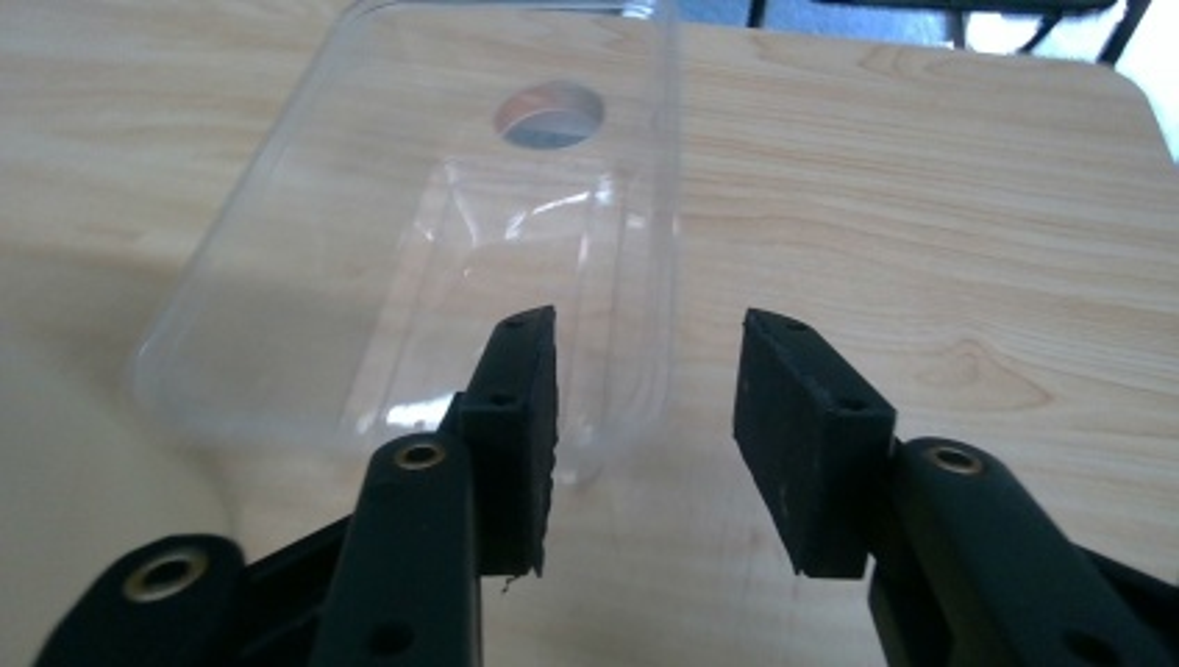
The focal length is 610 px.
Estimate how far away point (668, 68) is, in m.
0.283
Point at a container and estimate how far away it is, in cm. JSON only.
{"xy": [451, 201], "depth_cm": 24.2}
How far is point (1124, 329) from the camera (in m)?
0.191
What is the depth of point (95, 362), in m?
0.208
